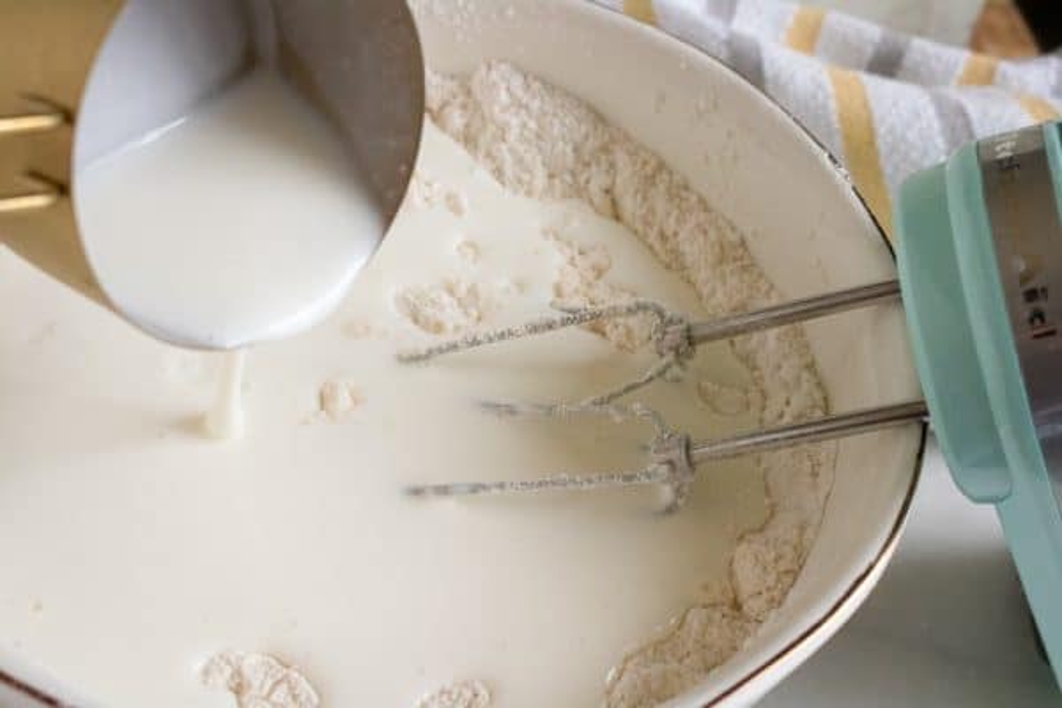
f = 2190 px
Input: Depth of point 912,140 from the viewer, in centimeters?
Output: 67.8
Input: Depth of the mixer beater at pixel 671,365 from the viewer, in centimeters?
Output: 62.9
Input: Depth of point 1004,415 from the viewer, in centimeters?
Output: 51.6
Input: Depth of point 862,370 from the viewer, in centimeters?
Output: 59.4
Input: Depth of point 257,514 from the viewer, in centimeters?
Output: 59.8
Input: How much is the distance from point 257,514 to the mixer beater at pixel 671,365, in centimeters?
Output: 12.6
